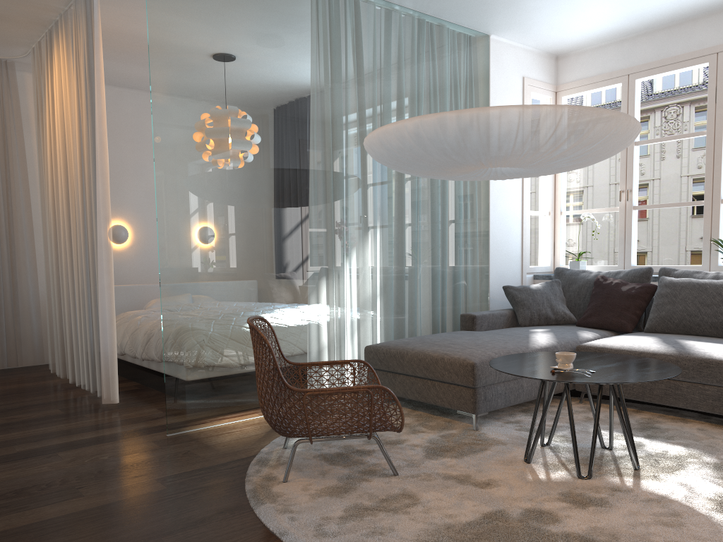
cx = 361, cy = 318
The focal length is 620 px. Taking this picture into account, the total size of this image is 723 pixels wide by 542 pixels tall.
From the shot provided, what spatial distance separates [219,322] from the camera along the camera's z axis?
3.73 metres

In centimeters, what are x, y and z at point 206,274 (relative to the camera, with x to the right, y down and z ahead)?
(-91, -25, 365)

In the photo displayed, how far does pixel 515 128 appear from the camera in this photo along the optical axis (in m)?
2.78

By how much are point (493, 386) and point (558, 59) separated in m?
3.61

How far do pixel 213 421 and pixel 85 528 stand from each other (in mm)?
1416

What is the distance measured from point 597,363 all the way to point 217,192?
2294 millimetres

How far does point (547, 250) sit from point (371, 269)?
20432 mm

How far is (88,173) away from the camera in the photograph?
13.9ft

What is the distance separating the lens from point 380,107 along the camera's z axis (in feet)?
14.5

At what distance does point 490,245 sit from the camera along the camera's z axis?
17.3 ft

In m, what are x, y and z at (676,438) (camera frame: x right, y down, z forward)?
(1.66, 0.64, 3.30)

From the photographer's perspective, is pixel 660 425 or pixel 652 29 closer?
pixel 660 425

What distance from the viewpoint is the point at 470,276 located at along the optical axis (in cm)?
514

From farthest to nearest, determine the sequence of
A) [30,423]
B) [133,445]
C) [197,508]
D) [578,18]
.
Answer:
[578,18]
[30,423]
[133,445]
[197,508]

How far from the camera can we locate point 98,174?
4.05m

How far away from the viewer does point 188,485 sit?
277cm

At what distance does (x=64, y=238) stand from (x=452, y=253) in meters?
3.01

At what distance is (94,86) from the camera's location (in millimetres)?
4131

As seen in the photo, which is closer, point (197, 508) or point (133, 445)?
point (197, 508)

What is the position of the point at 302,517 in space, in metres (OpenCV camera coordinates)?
(-0.22, 0.76, 2.38)

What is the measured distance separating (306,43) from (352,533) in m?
3.10

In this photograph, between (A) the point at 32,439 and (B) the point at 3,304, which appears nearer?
(A) the point at 32,439

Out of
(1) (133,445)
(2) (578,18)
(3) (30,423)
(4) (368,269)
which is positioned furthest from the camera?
(2) (578,18)
